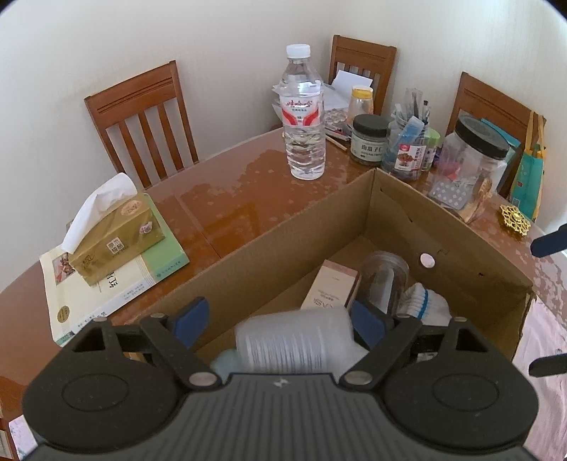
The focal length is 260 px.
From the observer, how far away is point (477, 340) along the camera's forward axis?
0.221 feet

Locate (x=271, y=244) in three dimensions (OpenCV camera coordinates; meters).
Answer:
(-0.008, 0.005, 0.226)

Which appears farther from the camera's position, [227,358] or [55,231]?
[55,231]

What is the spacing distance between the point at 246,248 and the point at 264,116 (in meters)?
1.228

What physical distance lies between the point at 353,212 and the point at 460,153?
0.193 metres

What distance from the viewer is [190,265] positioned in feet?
1.102

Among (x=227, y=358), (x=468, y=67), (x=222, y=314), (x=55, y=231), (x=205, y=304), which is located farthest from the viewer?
(x=55, y=231)

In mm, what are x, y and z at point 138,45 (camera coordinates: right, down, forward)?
(-543, -736, 690)

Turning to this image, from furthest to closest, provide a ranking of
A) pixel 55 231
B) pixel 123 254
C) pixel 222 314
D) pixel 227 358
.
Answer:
pixel 55 231
pixel 123 254
pixel 222 314
pixel 227 358

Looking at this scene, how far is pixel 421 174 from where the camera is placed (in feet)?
1.417

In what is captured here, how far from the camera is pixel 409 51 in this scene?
2.777ft

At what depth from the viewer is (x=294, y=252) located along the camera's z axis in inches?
10.18

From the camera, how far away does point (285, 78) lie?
1.043 feet

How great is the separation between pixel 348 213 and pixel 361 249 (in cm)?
7.0

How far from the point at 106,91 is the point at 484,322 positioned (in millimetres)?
1195

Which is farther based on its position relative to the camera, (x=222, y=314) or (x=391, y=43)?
(x=391, y=43)

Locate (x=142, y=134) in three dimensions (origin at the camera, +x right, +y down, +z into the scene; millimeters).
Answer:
(-562, -425, 909)

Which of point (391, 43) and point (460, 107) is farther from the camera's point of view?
point (391, 43)

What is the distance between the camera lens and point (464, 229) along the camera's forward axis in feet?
0.688

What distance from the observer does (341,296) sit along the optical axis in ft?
0.863

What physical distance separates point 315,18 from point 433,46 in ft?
2.075

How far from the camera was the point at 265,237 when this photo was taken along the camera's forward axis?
216 mm

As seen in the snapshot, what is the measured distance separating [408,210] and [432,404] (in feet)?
0.820
